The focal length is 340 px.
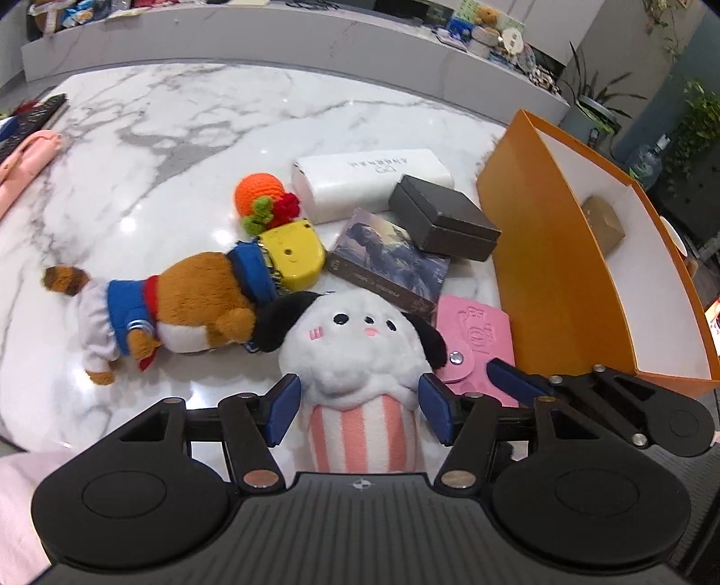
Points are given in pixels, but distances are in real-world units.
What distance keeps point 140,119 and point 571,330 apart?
1.572ft

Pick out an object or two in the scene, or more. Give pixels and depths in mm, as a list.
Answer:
- white plush (360,355): 129 mm

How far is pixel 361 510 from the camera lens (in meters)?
0.050

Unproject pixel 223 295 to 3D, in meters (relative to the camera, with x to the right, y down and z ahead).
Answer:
(-0.068, -0.002, 0.158)

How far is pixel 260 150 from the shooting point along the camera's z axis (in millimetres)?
306

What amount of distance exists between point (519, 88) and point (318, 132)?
1.577m

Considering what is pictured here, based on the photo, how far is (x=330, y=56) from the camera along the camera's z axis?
126.4cm

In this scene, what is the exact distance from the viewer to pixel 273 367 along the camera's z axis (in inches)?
7.87

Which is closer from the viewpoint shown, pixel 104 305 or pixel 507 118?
pixel 104 305

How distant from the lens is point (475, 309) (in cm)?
24.1

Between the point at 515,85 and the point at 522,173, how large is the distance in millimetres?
1557

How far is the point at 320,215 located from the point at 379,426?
0.187m

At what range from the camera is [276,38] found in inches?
45.75

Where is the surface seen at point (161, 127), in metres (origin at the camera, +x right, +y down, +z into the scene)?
(-0.226, -0.196, 0.297)

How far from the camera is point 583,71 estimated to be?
125.5cm

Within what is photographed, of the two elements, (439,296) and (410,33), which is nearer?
(439,296)

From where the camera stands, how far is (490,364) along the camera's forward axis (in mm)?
200

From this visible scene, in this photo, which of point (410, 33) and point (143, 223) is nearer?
point (143, 223)
